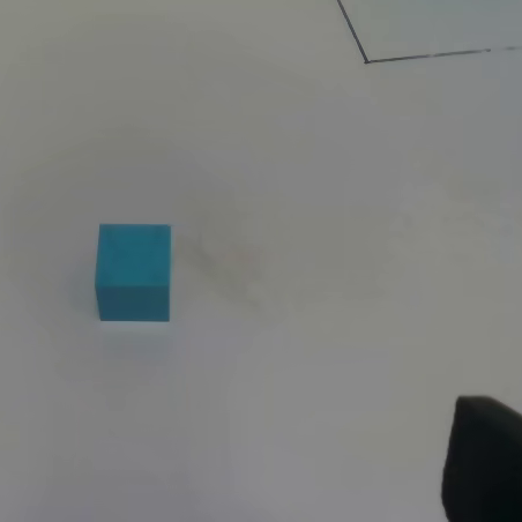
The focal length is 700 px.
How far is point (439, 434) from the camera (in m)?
0.359
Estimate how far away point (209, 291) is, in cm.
40.4
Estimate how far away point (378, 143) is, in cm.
48.0
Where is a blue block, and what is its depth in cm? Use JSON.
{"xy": [133, 268], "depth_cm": 36.5}
